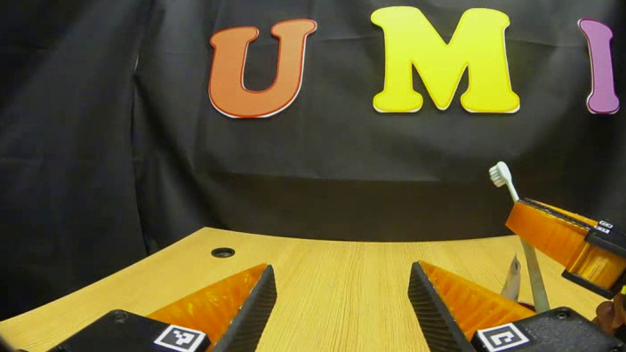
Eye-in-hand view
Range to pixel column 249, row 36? 64.3 centimetres
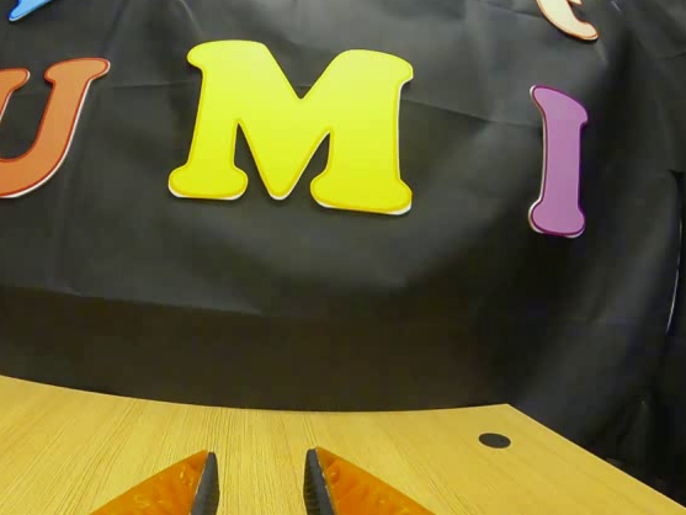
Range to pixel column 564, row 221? 61.9 centimetres
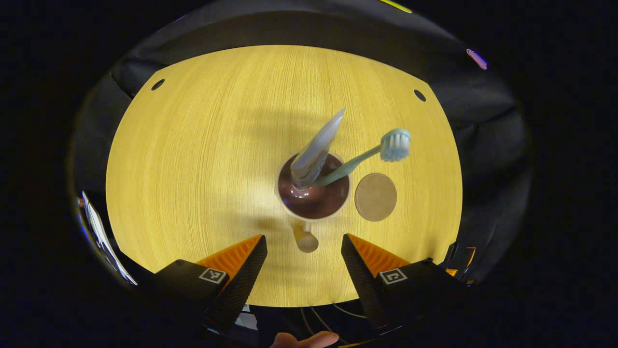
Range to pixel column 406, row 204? 30.3 centimetres
